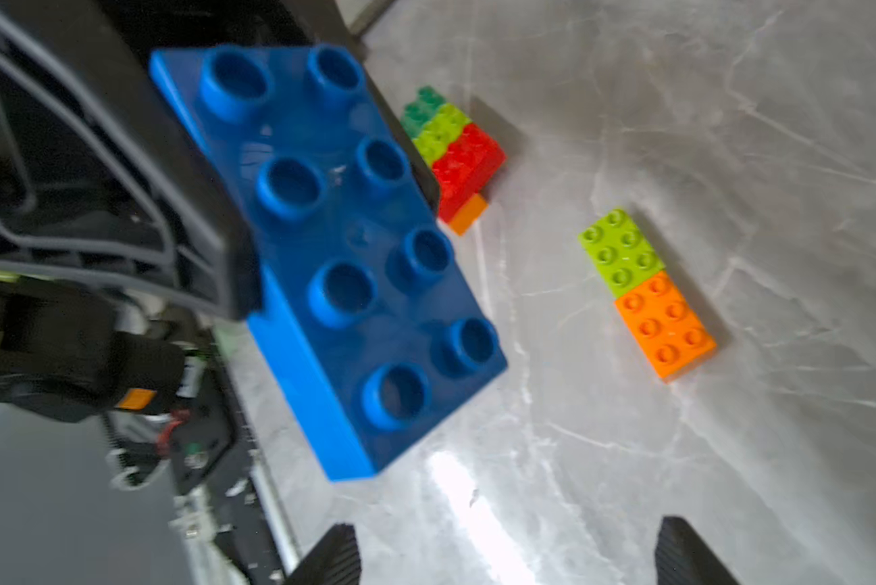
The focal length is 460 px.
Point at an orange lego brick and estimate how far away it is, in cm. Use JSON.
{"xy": [675, 340], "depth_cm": 23.9}
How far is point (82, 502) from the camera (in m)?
0.457
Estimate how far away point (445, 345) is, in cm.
7.5
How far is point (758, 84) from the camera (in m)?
0.283
